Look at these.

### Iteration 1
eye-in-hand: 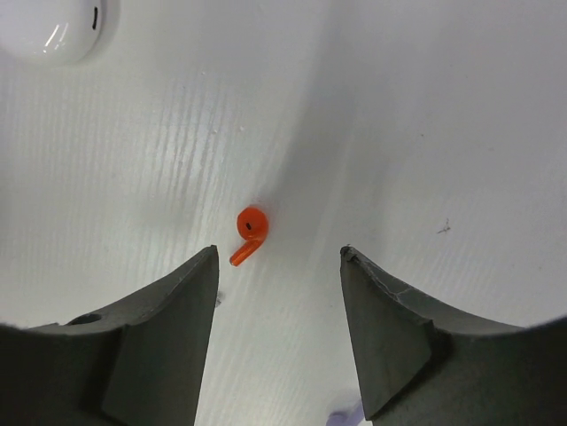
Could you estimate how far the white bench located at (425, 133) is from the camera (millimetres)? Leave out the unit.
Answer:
157
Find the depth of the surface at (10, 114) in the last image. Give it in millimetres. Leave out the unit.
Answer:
166
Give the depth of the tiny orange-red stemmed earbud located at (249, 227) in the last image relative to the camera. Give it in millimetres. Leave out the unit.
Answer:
173

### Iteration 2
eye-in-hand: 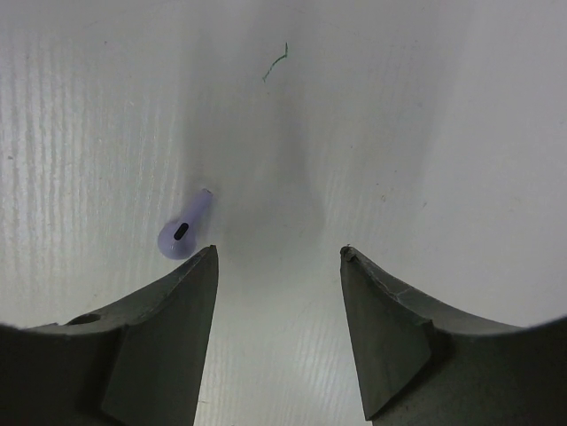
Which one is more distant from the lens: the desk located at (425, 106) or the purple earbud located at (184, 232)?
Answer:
desk
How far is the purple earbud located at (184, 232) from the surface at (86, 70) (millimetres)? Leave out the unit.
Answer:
69
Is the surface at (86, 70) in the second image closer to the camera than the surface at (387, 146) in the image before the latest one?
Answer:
yes
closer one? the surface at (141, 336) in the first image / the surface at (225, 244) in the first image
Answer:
surface at (141, 336) in the first image

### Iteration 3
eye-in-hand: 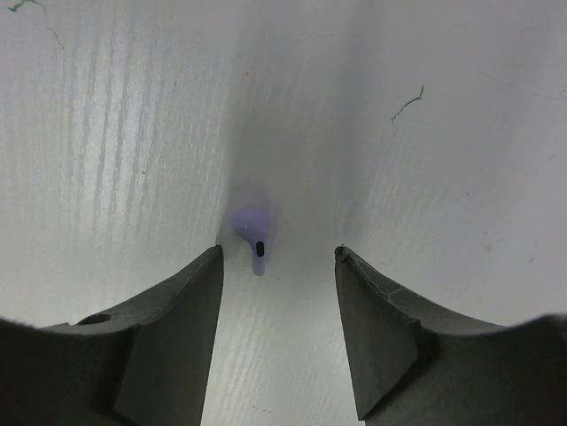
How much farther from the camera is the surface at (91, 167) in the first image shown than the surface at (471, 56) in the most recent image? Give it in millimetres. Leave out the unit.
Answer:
42
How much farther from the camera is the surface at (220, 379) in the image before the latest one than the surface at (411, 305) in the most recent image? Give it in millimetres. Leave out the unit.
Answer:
105
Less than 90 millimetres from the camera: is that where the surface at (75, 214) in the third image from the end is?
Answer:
no
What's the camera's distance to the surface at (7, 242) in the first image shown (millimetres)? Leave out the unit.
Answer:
186
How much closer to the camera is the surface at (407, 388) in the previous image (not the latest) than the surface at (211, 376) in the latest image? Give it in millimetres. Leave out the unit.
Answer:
110
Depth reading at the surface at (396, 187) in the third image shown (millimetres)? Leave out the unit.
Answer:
148
